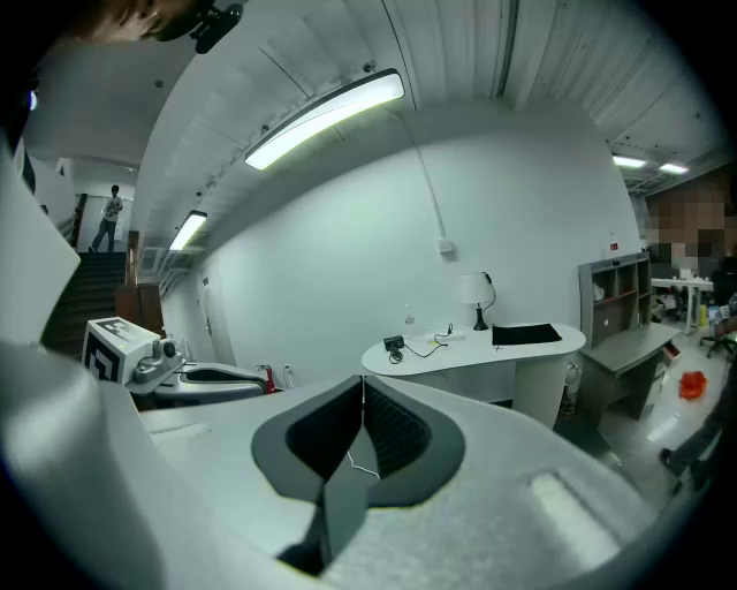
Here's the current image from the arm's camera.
Where in the image can you see any strip? Write 'not visible' for anything that's not in the picture. (447, 335)
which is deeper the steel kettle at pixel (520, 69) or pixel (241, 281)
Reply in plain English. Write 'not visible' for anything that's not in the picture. not visible
